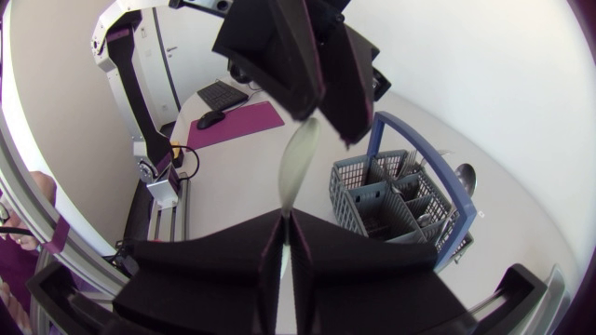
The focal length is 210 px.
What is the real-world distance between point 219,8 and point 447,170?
0.763ft

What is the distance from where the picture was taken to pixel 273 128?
0.706 metres

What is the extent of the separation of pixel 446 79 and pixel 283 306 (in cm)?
83.6

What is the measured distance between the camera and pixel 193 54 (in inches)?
88.24

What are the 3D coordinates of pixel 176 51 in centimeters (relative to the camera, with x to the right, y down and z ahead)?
(-142.0, -132.3, 214.9)

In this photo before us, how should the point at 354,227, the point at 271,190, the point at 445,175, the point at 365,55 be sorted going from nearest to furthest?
the point at 365,55 → the point at 445,175 → the point at 354,227 → the point at 271,190

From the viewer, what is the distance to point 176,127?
0.830 m

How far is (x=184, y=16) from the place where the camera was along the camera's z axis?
1919 mm

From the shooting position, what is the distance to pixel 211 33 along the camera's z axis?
2.150m

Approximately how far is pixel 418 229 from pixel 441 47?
2.281 feet

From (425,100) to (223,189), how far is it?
81.1 cm

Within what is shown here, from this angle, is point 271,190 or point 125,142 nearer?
point 271,190

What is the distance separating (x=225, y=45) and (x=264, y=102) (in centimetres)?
82.0

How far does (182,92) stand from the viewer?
2480 millimetres

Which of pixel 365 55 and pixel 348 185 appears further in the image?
pixel 348 185

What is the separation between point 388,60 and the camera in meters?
0.844

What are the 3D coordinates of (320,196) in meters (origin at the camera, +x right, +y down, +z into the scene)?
(0.067, 0.086, 0.446)

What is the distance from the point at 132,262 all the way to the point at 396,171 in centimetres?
52.3

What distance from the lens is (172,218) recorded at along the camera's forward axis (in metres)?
0.383

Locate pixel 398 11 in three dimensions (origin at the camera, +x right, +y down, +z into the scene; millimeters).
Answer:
(461, -618, 655)

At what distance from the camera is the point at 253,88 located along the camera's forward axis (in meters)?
1.081

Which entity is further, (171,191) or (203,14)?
(203,14)

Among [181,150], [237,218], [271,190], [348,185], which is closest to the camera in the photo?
[348,185]
